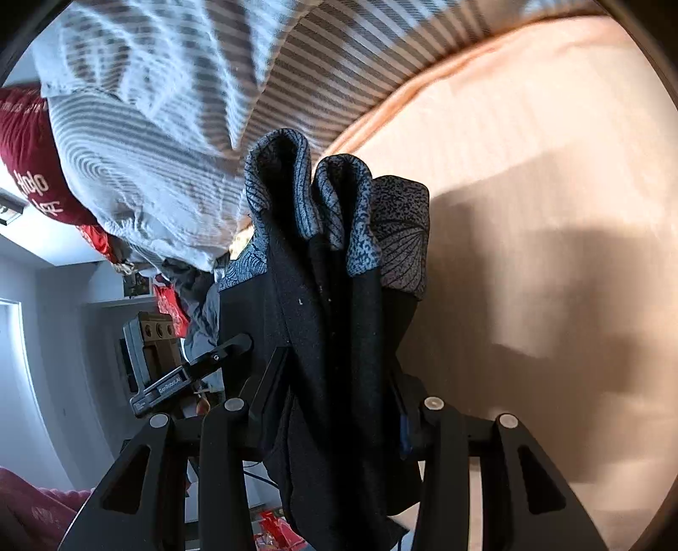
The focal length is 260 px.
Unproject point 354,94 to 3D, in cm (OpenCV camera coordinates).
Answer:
(1.5, -19.0, 20.5)

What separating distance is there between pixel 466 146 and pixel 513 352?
0.158 m

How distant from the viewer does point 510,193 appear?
13.9 centimetres

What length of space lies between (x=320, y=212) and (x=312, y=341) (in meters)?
0.048

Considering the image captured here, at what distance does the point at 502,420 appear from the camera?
6.5cm

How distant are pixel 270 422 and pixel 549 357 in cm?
15.9

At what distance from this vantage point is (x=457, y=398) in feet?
0.552

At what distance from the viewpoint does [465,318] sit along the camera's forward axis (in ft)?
0.560

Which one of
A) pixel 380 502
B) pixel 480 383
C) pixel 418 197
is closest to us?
pixel 380 502

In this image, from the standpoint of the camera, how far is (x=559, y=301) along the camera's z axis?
0.372ft

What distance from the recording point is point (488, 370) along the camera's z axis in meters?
0.153

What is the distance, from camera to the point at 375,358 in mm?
84

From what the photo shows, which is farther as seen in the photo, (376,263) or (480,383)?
(480,383)

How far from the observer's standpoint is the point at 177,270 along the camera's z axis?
0.785 meters

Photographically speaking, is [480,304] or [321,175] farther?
[480,304]

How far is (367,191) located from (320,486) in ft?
0.415

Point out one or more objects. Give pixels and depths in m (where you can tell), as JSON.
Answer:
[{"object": "bed", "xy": [529, 191], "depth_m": 0.126}, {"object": "red pillow", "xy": [29, 161]}]

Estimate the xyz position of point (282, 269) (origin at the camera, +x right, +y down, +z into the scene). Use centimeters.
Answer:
(-2.1, -0.6, 9.5)
